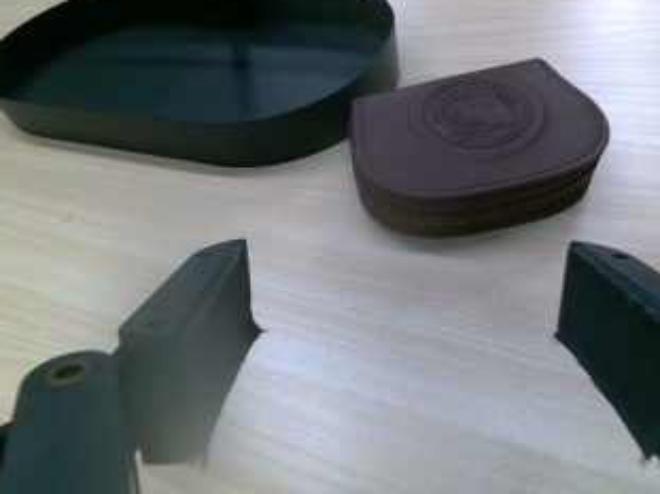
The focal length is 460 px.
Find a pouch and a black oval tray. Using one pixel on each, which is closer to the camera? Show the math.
Pouch: at (478, 145), depth ~ 19.1 cm
Black oval tray: at (217, 75), depth ~ 30.8 cm
Compare the depths: 19.1 < 30.8
Closer: pouch
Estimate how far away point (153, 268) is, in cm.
21.1
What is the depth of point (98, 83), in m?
0.329
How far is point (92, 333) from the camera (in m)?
0.192
